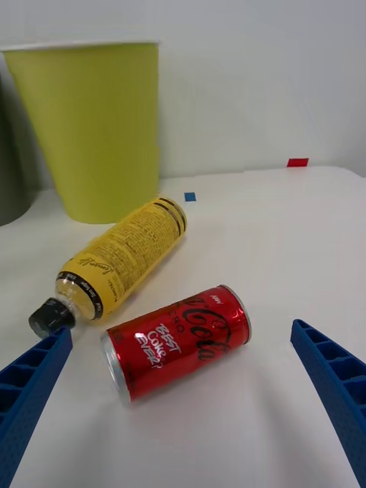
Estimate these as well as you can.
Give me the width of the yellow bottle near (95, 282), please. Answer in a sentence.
The real width of the yellow bottle near (95, 282) is roughly 0.059 m.
